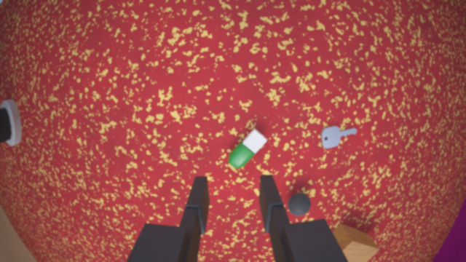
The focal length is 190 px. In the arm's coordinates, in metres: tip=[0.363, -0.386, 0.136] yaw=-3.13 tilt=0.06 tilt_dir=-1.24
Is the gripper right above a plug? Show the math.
Plug: at (246, 149)
Where the gripper would land: (234, 140)
Gap right in the picture ~ 0.011 m
Gap up in the picture ~ -0.004 m
Picture right, in the arm's axes = (cos(yaw), sin(yaw)) = (cos(-3.13), sin(-3.13)) = (-1.000, -0.012)
Picture up, in the arm's axes = (-sin(yaw), cos(yaw)) = (0.012, -1.000)
Move = gap right * picture right + gap up * picture up = 0.011 * (-1.000, -0.012) + (-0.004) * (0.012, -1.000) = (-0.011, 0.004) m
Goal = tip + move = (0.363, -0.386) + (-0.011, 0.004) = (0.352, -0.382) m
Length of the move = sqrt((-0.011)**2 + 0.004**2) = 0.012 m
Lined up (within 0.02 m)? 0.012 < 0.02, so yes
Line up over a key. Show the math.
Key: at (334, 135)
Where the gripper would land: (234, 140)
Gap right in the picture ~ 0.107 m
Gap up in the picture ~ 0.004 m
Picture right, in the arm's axes = (cos(yaw), sin(yaw)) = (cos(-3.13), sin(-3.13)) = (-1.000, -0.012)
Picture up, in the arm's axes = (-sin(yaw), cos(yaw)) = (0.012, -1.000)
Move = gap right * picture right + gap up * picture up = 0.107 * (-1.000, -0.012) + 0.004 * (0.012, -1.000) = (-0.107, -0.005) m
Goal = tip + move = (0.363, -0.386) + (-0.107, -0.005) = (0.256, -0.391) m
Length of the move = sqrt((-0.107)**2 + (-0.005)**2) = 0.107 m
Lined up before moving (within 0.02 m)? 0.107 >= 0.02, so no
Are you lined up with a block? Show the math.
Block: at (355, 244)
Where the gripper would land: (234, 140)
Gap right in the picture ~ 0.158 m
Gap up in the picture ~ -0.137 m
Picture right, in the arm's axes = (cos(yaw), sin(yaw)) = (cos(-3.13), sin(-3.13)) = (-1.000, -0.012)
Picture up, in the arm's axes = (-sin(yaw), cos(yaw)) = (0.012, -1.000)
Move = gap right * picture right + gap up * picture up = 0.158 * (-1.000, -0.012) + (-0.137) * (0.012, -1.000) = (-0.160, 0.135) m
Goal = tip + move = (0.363, -0.386) + (-0.160, 0.135) = (0.203, -0.251) m
Length of the move = sqrt((-0.160)**2 + 0.135**2) = 0.209 m
Lined up (within 0.02 m)? 0.209 >= 0.02, so no
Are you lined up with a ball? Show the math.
Ball: at (299, 204)
Where the gripper would land: (234, 140)
Gap right in the picture ~ 0.067 m
Gap up in the picture ~ -0.064 m
Picture right, in the arm's axes = (cos(yaw), sin(yaw)) = (cos(-3.13), sin(-3.13)) = (-1.000, -0.012)
Picture up, in the arm's axes = (-sin(yaw), cos(yaw)) = (0.012, -1.000)
Move = gap right * picture right + gap up * picture up = 0.067 * (-1.000, -0.012) + (-0.064) * (0.012, -1.000) = (-0.068, 0.063) m
Goal = tip + move = (0.363, -0.386) + (-0.068, 0.063) = (0.295, -0.323) m
Length of the move = sqrt((-0.068)**2 + 0.063**2) = 0.093 m
Lined up (within 0.02 m)? 0.093 >= 0.02, so no
